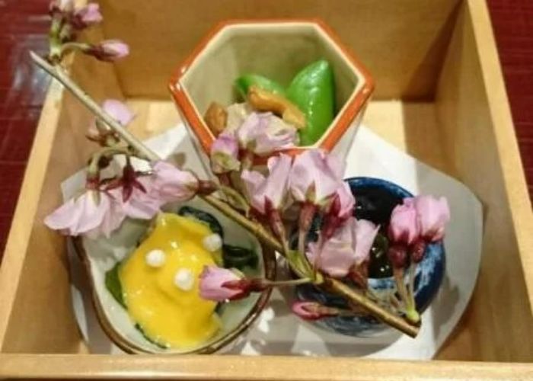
How far away from the viewer does the cherry blossom branch at 221,204 sit in cm?
37.2 centimetres
The length of the cherry blossom branch at 221,204 is what in cm?
13.3 centimetres
How wide does the blue glazed bowl at 379,267 measure in cm?
4.8 centimetres
Depth to the white paper liner at 278,312, please. Use cm.
41.8 centimetres
